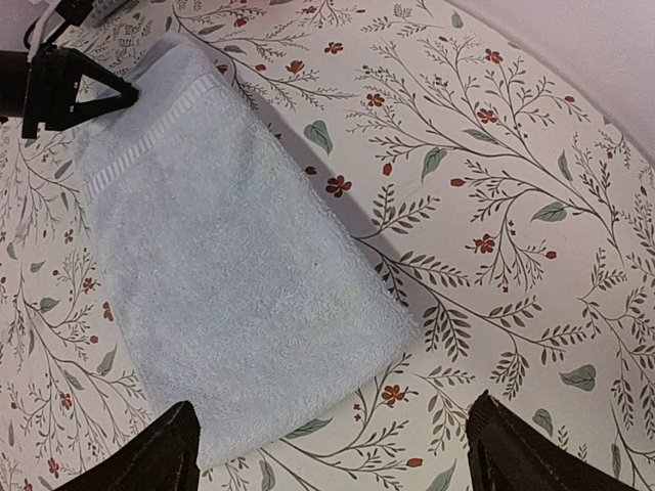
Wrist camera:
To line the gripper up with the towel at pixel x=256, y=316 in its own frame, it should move 0.05 m to the left and 0.04 m down.
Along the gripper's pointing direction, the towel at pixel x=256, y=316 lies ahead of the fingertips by 0.11 m.
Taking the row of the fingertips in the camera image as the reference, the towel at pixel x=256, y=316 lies above it.
